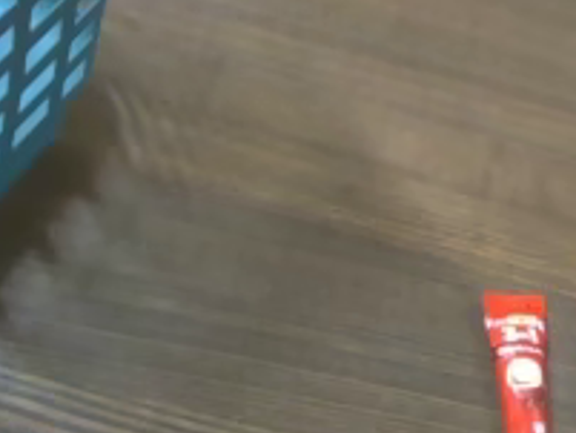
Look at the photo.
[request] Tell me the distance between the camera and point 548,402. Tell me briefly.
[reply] Around 43.3 centimeters.
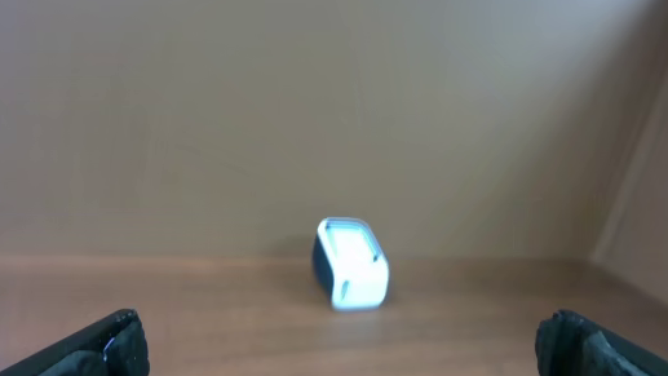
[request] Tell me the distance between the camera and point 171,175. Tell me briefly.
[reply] Around 61.3 centimeters.
